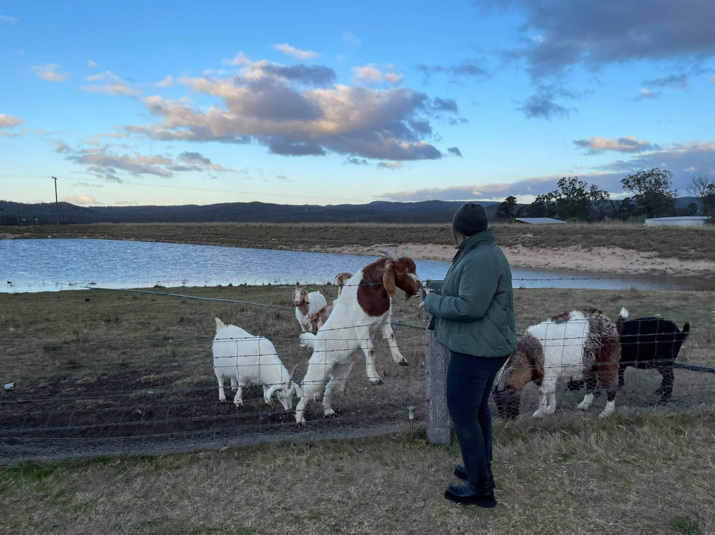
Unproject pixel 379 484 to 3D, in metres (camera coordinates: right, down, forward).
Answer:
(0.19, 1.96, 4.40)

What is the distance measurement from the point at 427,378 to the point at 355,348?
41.4 inches

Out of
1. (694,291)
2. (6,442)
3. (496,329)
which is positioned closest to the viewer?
(496,329)

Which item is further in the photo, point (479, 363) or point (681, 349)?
point (681, 349)

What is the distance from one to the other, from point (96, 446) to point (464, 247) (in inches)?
175

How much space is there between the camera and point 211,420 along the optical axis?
633cm

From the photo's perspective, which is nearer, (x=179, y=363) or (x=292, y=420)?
(x=292, y=420)

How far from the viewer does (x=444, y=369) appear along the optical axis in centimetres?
506

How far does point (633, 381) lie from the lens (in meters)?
7.67

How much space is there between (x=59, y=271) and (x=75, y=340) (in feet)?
79.7

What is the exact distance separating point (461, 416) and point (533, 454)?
1.70m

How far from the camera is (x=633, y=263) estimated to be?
3030 cm

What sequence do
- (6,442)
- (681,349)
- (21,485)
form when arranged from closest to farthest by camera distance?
(21,485) < (6,442) < (681,349)

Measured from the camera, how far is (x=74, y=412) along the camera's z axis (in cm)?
642

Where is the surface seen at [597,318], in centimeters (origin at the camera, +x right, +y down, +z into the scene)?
(335, 72, 678)

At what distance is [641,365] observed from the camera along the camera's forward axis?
284 inches

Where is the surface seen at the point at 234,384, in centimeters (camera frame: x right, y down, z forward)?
(-194, 185, 769)

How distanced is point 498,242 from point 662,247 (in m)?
11.8

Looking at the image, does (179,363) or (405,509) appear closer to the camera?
(405,509)

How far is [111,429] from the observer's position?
5.95 meters

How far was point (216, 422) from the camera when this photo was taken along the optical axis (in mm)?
6266

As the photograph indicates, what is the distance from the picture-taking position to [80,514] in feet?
13.0

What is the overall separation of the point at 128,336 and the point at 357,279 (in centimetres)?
764
